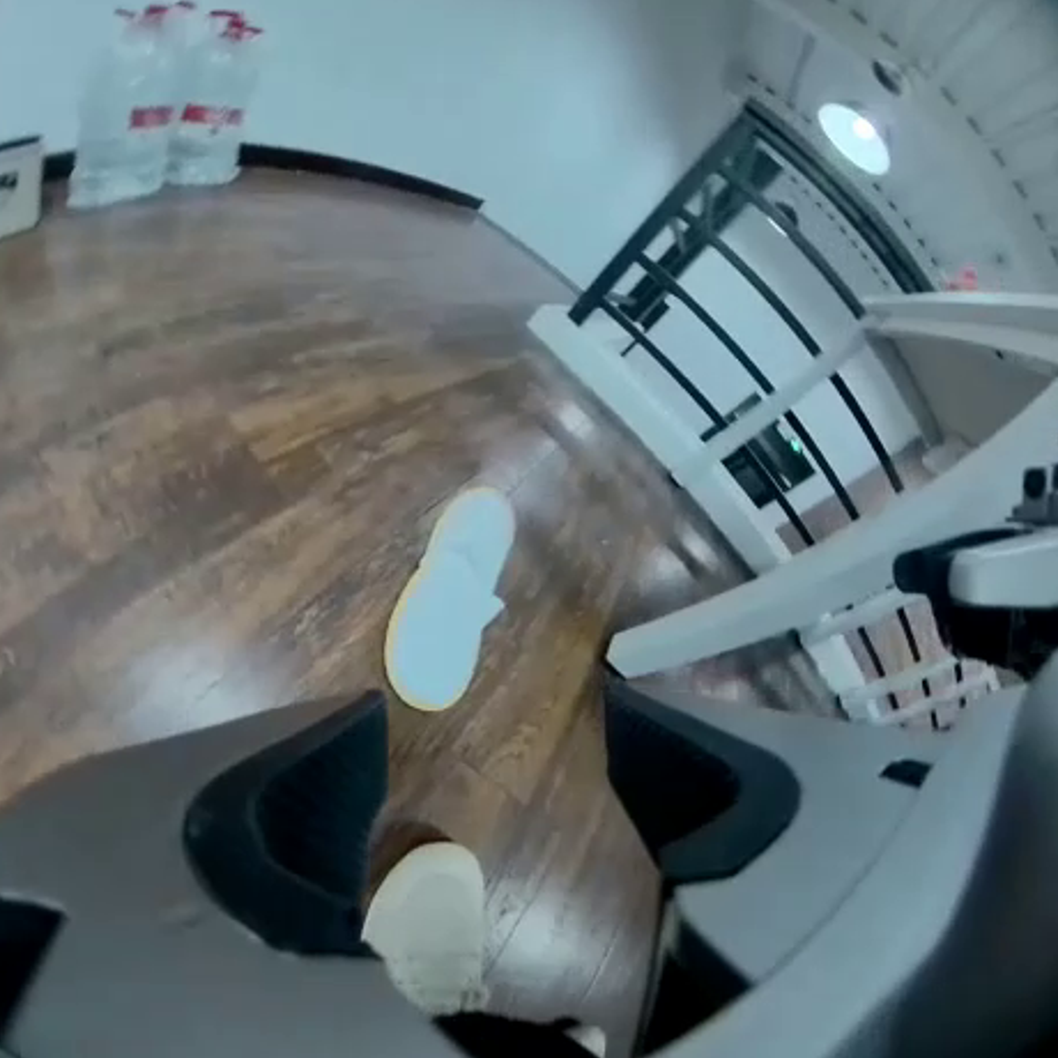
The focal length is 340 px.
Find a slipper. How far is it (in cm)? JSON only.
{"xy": [442, 601], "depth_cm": 41.9}
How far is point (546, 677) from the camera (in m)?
0.447
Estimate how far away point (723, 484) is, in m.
1.007
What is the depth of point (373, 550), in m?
0.410
